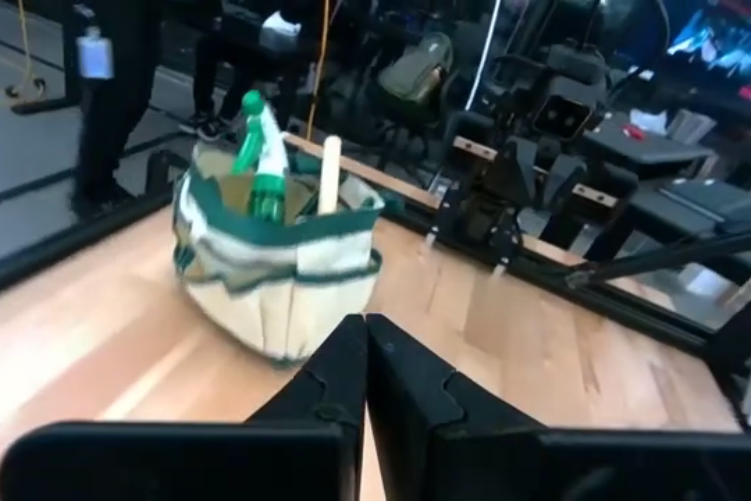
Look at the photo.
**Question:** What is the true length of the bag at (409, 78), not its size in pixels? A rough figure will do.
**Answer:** 46 cm

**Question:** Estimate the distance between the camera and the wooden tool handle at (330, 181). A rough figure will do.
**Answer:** 41 cm

